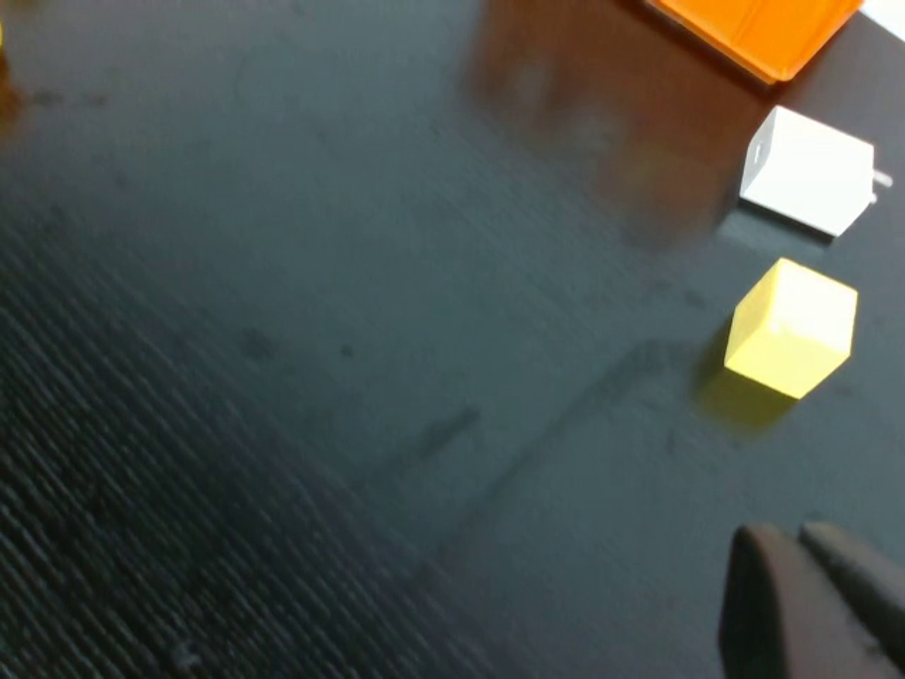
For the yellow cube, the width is 2 inches.
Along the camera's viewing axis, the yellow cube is 13 inches out.
